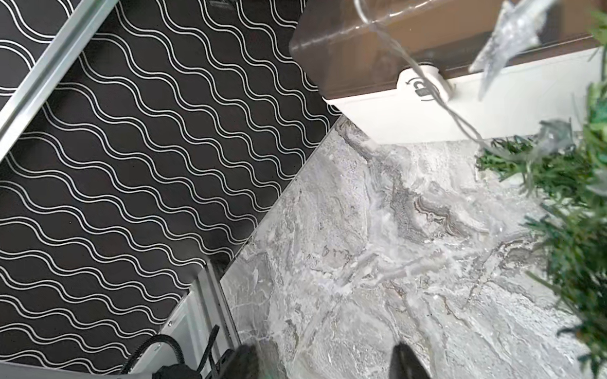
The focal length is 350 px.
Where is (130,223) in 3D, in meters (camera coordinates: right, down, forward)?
(-0.299, 0.053, 0.632)

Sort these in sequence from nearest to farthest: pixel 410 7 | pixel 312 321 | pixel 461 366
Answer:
pixel 410 7 → pixel 461 366 → pixel 312 321

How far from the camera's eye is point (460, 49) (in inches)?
12.30

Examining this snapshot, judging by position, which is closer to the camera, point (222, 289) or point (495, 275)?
point (495, 275)

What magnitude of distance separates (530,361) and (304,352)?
27.5cm

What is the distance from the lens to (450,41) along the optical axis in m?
0.311

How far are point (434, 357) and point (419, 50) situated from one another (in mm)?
297

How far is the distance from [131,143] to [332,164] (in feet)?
1.082

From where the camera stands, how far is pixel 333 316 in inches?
18.64

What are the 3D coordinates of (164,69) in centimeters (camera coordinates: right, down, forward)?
(-21.5, -17.6, 54.9)

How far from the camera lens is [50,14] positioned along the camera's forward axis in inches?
18.14

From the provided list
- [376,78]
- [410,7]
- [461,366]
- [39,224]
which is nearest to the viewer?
[410,7]

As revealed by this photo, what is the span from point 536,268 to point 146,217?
595 mm

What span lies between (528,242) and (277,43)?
0.484 meters

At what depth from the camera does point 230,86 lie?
1.985 ft

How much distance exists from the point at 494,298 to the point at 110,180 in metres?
0.573

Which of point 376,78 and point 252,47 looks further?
point 252,47

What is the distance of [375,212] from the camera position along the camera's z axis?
0.497 metres

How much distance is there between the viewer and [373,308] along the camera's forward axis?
0.435 metres

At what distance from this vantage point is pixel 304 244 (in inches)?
22.53

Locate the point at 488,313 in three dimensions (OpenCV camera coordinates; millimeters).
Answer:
(188, 117, 341)

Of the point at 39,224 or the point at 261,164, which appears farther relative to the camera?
the point at 261,164

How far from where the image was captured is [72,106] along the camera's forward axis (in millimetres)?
518
